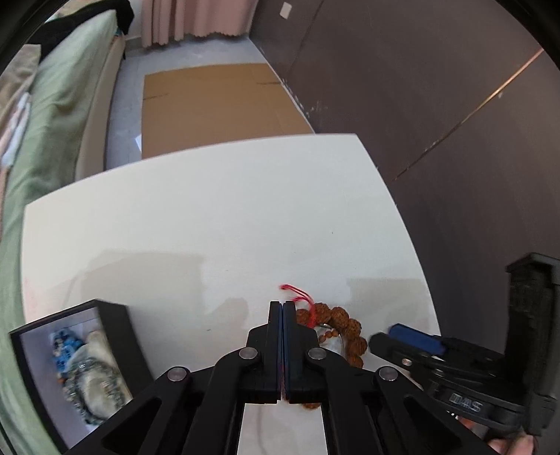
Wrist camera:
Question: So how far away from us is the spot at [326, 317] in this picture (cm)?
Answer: Around 17.3 centimetres.

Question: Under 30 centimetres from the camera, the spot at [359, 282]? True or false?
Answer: true

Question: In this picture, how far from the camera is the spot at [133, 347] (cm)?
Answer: 12.6 centimetres, roughly.

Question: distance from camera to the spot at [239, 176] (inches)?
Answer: Approximately 8.7 inches.

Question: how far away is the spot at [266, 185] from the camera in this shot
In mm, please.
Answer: The spot at [266, 185] sits about 225 millimetres away.

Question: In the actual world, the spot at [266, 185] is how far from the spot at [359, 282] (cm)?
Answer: About 13.3 centimetres, straight-line.

